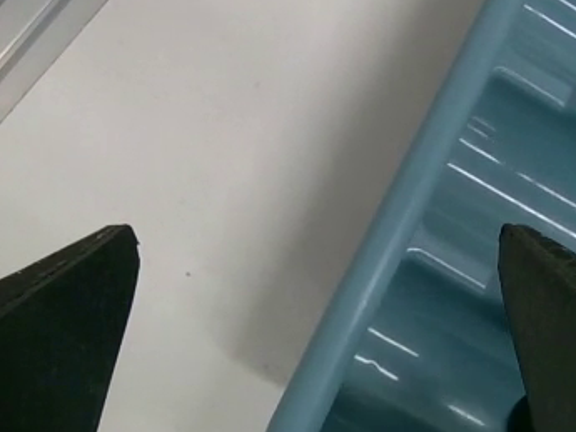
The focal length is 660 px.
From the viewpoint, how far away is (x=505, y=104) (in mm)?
371

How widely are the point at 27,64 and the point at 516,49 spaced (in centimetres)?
30.4

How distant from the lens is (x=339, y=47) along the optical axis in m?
0.408

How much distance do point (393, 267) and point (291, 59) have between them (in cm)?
16.7

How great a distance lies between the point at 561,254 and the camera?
0.117m

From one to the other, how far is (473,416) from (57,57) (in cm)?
31.4

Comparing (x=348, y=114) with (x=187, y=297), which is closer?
(x=187, y=297)

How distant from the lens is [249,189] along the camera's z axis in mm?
385

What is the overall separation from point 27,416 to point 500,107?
0.329 m

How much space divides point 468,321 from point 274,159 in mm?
145

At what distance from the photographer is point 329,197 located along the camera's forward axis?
15.40 inches

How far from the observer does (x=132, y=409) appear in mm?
358

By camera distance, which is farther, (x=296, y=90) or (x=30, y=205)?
(x=296, y=90)

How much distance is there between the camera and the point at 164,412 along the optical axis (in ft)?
1.181

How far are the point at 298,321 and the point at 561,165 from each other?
18.4 cm

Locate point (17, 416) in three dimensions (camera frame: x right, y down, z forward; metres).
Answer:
(-0.040, 0.029, 0.101)

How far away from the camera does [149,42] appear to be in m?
0.391

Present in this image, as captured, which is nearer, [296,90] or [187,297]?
[187,297]

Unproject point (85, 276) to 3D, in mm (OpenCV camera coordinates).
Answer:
(-37, 11, 125)

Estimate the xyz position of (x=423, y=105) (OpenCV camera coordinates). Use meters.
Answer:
(0.087, -0.071, 0.410)

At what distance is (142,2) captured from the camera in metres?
0.394
